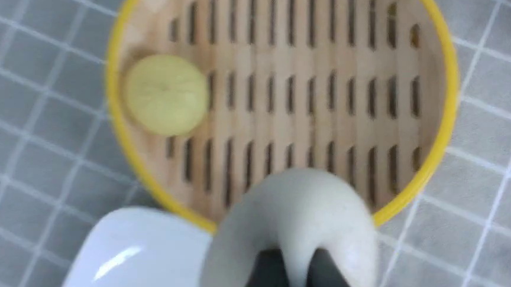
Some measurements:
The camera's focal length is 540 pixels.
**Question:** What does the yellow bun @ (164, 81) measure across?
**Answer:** 2.2 in.

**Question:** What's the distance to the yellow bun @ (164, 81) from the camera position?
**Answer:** 13.9 in.

